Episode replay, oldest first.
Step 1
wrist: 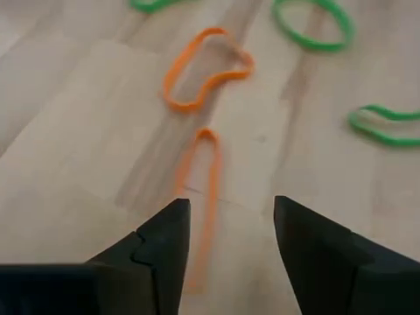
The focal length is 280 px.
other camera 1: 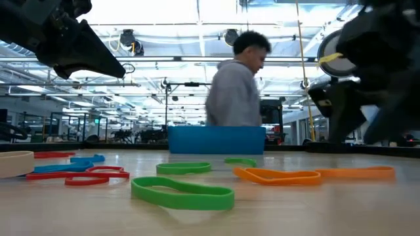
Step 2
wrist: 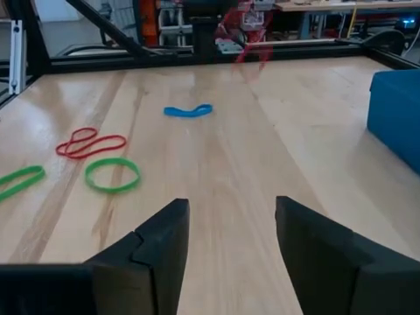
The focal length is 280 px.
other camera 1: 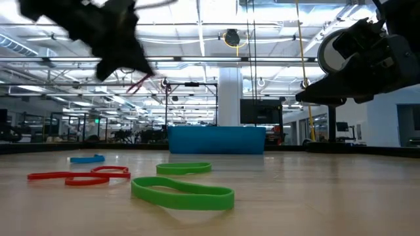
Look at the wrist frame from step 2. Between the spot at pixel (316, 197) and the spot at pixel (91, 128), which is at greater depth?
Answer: the spot at pixel (91, 128)
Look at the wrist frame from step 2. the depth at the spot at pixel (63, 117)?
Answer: about 0.424 meters
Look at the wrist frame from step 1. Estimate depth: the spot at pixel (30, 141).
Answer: about 0.155 meters
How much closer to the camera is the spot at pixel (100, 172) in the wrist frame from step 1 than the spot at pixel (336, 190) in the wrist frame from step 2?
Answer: 0.128 meters
